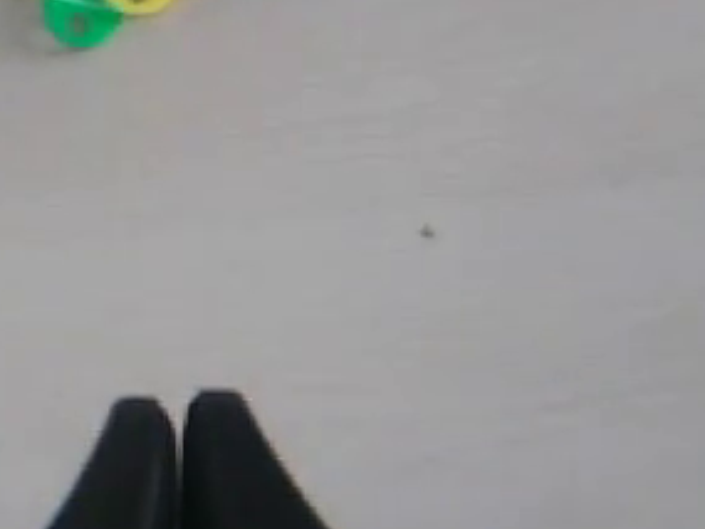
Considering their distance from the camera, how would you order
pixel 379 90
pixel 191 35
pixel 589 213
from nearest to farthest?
pixel 589 213 < pixel 379 90 < pixel 191 35

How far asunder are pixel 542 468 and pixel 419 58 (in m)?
0.090

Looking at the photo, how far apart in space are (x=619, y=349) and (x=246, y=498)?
0.162m

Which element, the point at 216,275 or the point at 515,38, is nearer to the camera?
the point at 515,38

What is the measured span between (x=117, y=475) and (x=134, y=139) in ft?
0.709

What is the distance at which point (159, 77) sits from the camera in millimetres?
304

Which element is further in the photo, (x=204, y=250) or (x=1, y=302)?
(x=1, y=302)

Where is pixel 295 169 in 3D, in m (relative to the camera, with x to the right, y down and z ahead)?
(-0.013, -0.022, 0.283)

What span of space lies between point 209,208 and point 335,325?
45 millimetres

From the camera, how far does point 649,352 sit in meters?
0.243

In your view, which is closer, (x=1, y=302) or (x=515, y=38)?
(x=515, y=38)

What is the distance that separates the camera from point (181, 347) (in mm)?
293

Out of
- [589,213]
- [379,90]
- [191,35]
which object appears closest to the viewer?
[589,213]

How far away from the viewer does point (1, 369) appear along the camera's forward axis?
32.0cm

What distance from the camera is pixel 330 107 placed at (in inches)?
11.04

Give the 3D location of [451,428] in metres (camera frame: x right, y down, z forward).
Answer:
(0.020, 0.033, 0.260)

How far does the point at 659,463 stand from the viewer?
24.1cm

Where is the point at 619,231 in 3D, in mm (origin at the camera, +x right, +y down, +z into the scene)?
(51, -7, 248)

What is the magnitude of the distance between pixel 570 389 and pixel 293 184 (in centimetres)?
7.7

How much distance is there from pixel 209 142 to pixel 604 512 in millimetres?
122

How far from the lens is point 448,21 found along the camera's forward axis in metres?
0.269

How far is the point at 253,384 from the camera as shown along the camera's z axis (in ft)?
0.927

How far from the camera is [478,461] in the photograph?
0.256m
